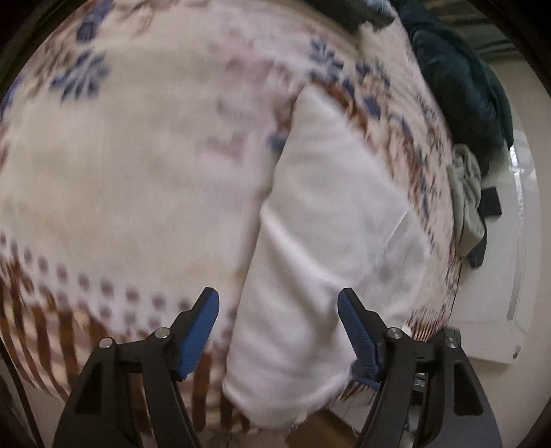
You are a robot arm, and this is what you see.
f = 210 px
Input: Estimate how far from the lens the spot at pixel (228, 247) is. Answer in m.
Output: 0.157
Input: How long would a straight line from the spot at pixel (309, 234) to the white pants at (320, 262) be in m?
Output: 0.019
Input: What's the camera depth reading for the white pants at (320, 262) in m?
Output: 0.132
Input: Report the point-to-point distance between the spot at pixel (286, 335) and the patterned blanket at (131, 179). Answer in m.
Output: 0.149
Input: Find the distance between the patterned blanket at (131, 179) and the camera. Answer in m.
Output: 0.118
